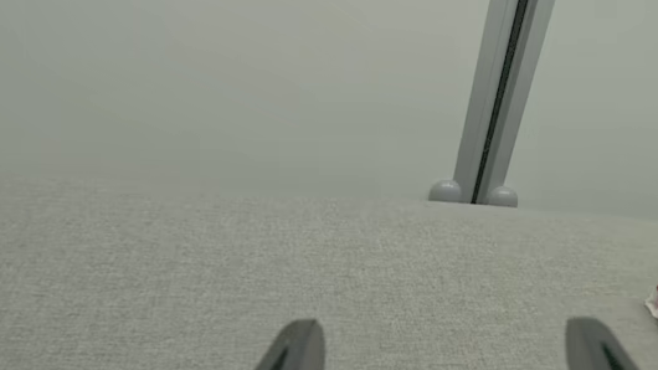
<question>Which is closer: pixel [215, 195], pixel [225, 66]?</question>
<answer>pixel [215, 195]</answer>
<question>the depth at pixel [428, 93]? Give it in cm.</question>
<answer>70.2 cm</answer>
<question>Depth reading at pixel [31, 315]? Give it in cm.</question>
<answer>25.8 cm</answer>
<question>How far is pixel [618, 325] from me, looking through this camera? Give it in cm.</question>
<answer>26.7 cm</answer>
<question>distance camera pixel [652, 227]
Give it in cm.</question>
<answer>40.5 cm</answer>
